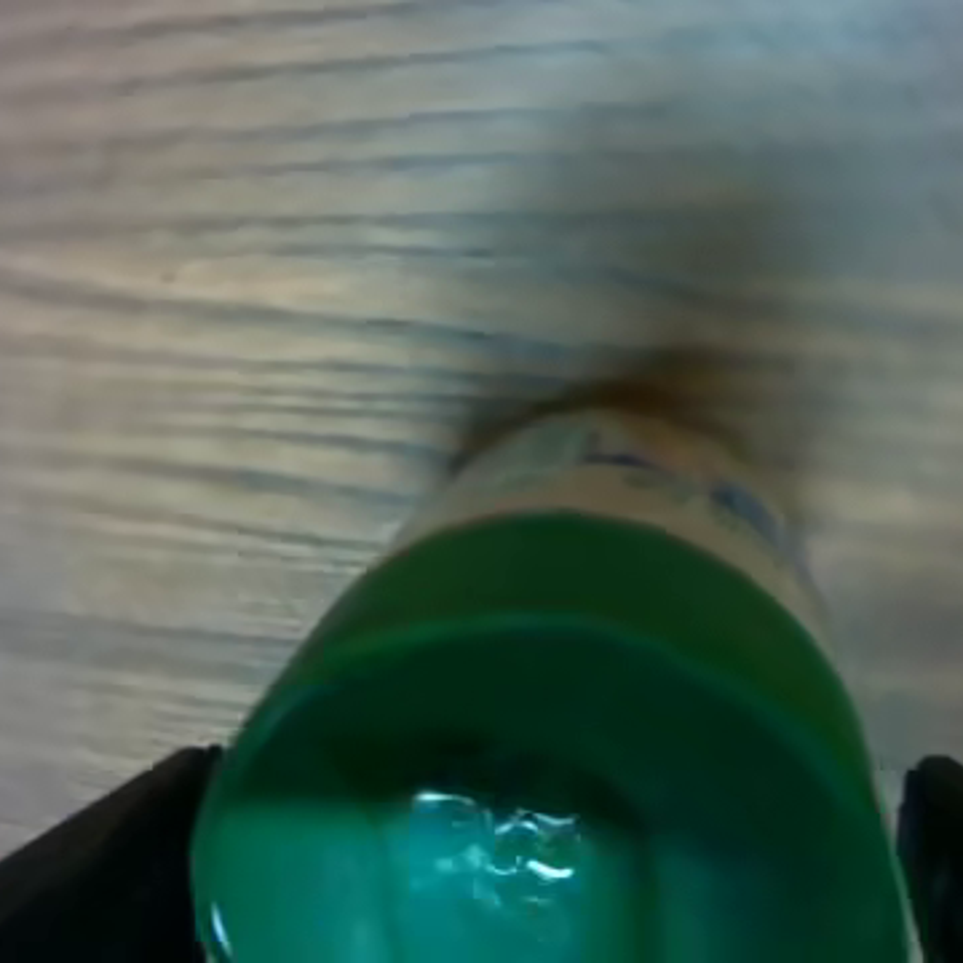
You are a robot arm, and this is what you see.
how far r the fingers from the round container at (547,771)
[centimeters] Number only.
2.8
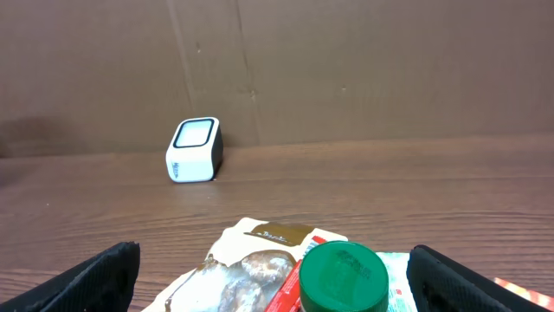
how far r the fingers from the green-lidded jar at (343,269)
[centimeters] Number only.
13.5
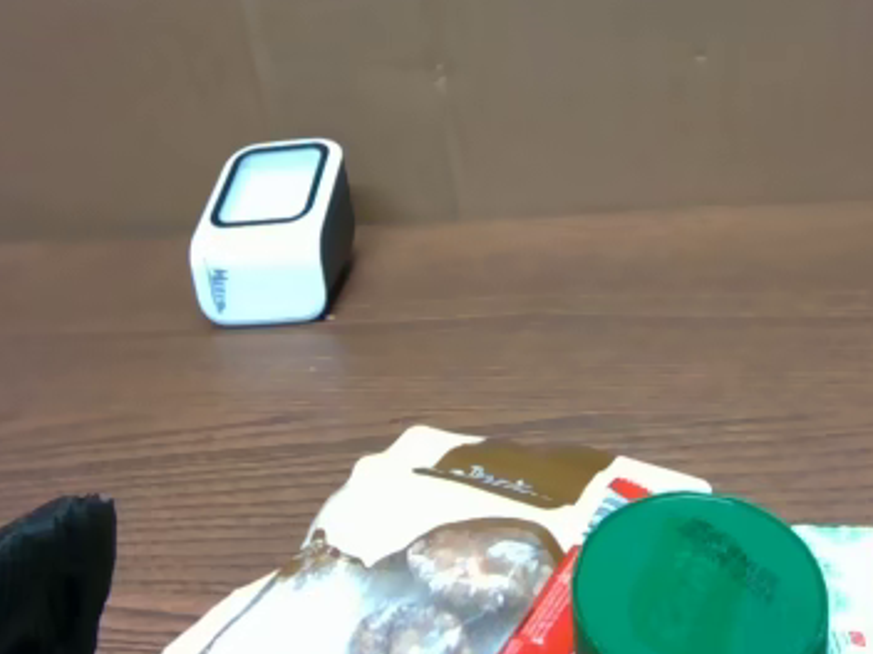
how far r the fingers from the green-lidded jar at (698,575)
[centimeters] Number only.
13.5
